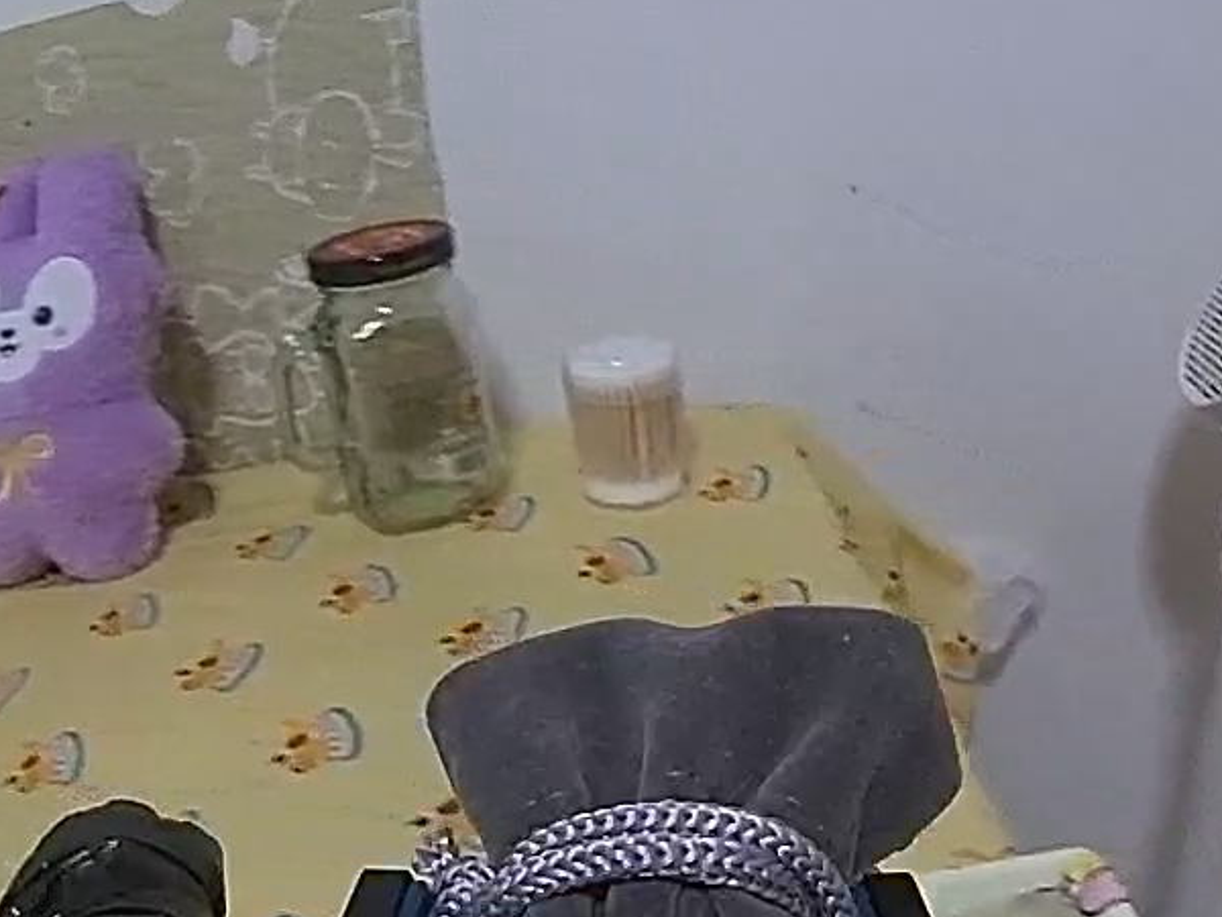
If this photo were rotated a quarter turn anticlockwise, which part would the jar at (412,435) end up in, bottom or top?
Answer: bottom
To spot the jar near the beginning of an edge-to-edge sweep of the photo, should the sweep begin at the right or left edge?
Answer: left
